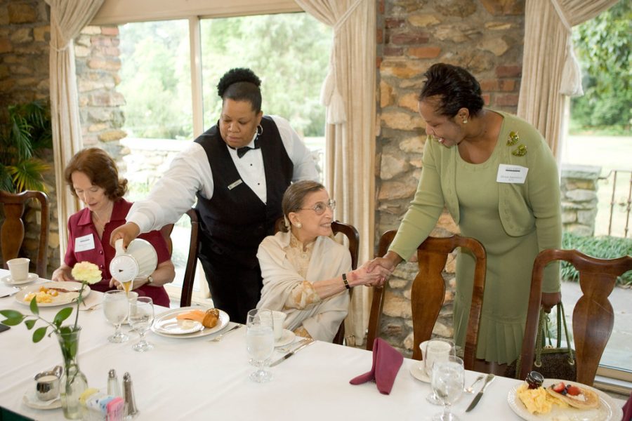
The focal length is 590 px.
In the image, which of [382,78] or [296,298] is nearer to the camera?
[296,298]

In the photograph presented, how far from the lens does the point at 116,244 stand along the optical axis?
1877 mm

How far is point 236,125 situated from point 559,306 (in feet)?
4.50

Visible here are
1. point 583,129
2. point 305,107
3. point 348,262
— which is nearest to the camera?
point 348,262

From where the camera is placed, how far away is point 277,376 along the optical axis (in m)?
1.56

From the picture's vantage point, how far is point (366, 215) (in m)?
3.31

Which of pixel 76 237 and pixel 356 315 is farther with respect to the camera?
pixel 356 315

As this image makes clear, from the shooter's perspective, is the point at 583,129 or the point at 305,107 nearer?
the point at 583,129

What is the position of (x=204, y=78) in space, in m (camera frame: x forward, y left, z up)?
(4.14, 0.78, 0.93)

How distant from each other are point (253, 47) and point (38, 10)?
6.10 feet

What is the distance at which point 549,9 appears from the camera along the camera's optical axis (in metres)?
2.72

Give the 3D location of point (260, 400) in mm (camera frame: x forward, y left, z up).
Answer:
(1442, 137, -465)

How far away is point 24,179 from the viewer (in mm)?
4367

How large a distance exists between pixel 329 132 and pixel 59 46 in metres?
2.35

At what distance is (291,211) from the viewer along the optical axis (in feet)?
7.45

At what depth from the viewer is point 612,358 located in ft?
10.1

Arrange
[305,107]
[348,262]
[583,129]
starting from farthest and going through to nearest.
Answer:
1. [305,107]
2. [583,129]
3. [348,262]

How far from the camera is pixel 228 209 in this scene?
2486 mm

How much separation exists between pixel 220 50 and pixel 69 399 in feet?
10.2

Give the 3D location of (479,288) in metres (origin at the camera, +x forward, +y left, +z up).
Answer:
(1.93, -0.54, -0.26)

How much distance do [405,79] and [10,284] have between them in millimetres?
2137

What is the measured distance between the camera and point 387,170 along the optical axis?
3297mm

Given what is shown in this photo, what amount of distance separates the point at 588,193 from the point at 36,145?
3938 mm
